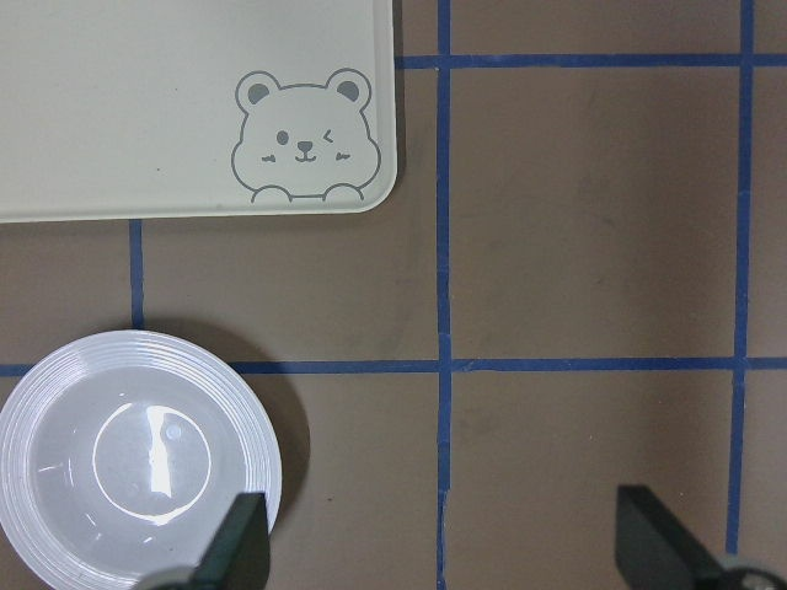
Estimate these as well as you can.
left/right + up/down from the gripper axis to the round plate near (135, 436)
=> left: 221 millimetres; down: 89 millimetres
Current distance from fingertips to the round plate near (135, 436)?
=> 374 millimetres
